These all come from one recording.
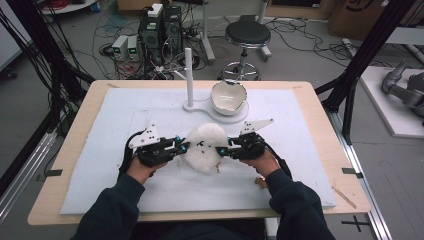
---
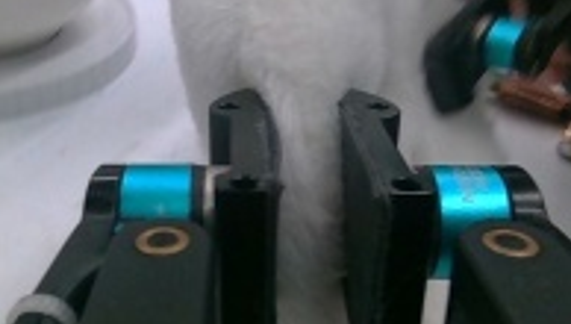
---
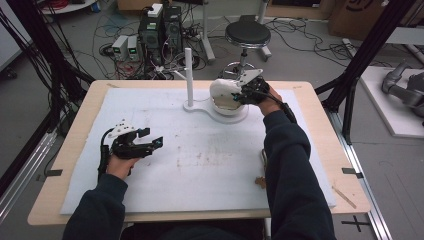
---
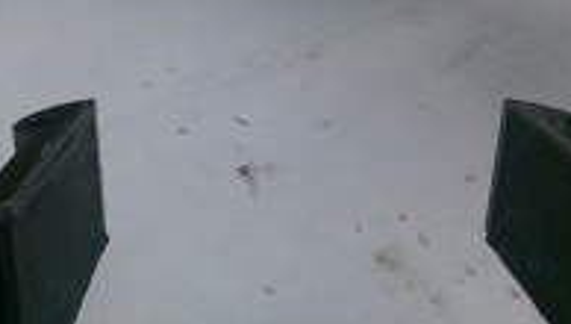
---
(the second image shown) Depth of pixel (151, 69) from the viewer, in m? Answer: It's about 0.345 m away.
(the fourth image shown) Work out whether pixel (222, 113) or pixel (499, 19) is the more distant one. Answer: Pixel (499, 19), I'd say.
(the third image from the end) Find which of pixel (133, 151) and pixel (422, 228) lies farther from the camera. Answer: The more distant is pixel (133, 151).
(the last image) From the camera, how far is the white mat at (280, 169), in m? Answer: 0.211 m or so.
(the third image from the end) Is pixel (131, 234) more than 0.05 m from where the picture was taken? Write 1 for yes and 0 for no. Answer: 1
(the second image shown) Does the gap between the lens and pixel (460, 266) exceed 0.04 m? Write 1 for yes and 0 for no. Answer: 1
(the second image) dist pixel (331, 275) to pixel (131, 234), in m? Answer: Just about 0.039 m.
